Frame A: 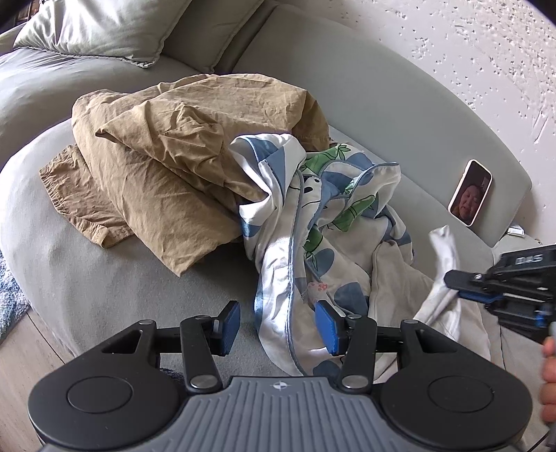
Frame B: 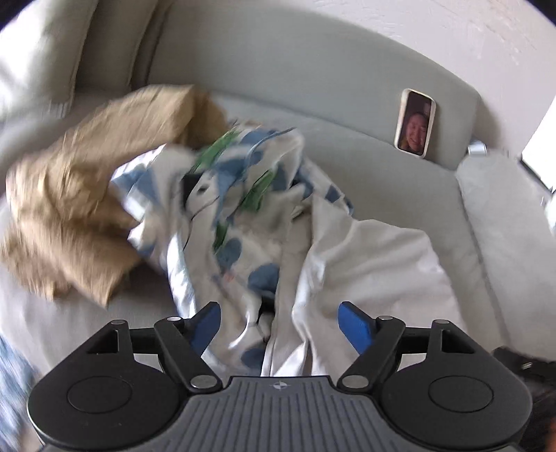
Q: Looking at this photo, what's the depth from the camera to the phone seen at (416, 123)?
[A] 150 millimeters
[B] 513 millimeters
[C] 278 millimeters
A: B
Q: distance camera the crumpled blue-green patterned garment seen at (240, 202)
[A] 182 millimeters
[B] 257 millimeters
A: B
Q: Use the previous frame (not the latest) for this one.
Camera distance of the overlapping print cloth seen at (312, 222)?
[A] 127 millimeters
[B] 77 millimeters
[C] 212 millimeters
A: C
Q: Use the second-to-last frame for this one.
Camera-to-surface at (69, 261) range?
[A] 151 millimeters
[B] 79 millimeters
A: A
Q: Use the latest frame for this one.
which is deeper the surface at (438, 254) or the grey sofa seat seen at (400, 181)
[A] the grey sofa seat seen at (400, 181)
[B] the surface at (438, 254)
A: A
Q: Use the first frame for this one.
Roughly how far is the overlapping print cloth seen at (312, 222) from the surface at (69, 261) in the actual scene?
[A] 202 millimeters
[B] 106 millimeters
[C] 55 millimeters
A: A
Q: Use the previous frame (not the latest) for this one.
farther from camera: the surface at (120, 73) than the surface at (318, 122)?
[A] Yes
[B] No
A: A
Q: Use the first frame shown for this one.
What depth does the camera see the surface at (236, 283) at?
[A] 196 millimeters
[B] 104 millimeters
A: A
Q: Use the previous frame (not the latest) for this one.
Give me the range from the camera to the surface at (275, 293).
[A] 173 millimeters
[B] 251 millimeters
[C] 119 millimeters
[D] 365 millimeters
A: A
